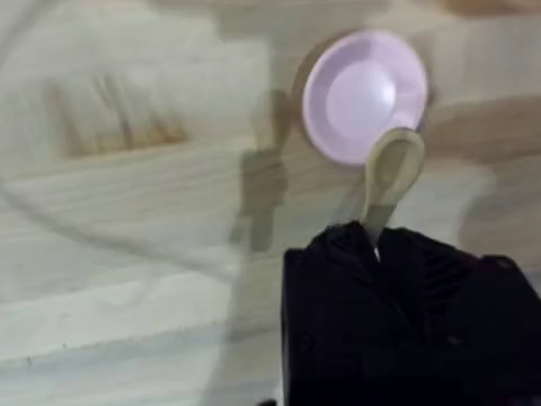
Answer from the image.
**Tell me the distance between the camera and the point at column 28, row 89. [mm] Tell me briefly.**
240 millimeters from the camera.

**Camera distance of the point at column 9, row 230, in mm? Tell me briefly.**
Estimated at 268 millimeters.

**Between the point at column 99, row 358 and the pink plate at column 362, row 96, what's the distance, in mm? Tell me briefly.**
Roughly 267 millimeters in a straight line.

